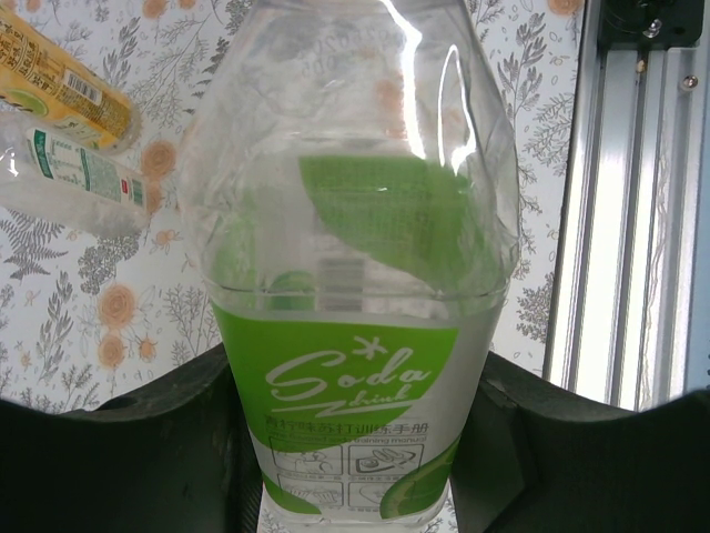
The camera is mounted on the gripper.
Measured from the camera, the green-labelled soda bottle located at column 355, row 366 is 7.4 centimeters away.
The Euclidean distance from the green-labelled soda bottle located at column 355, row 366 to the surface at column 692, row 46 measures 41.7 centimeters.
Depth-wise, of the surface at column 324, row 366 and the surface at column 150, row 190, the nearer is the surface at column 324, row 366.
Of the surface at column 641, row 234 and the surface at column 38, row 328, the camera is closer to the surface at column 641, row 234.
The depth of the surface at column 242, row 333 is 7.4 centimeters.
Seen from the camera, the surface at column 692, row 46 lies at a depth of 33.5 centimeters.
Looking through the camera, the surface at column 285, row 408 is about 8.2 centimeters away.
